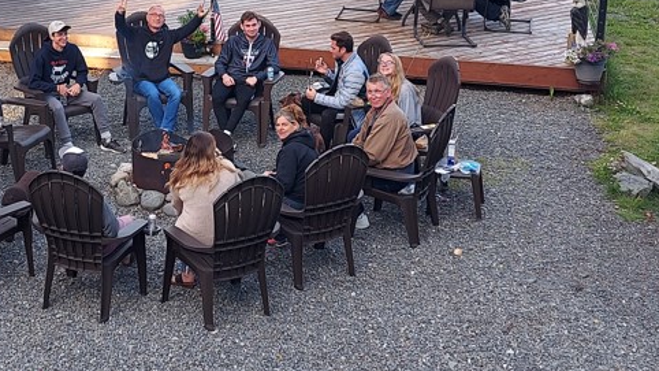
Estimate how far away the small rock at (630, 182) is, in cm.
741.4
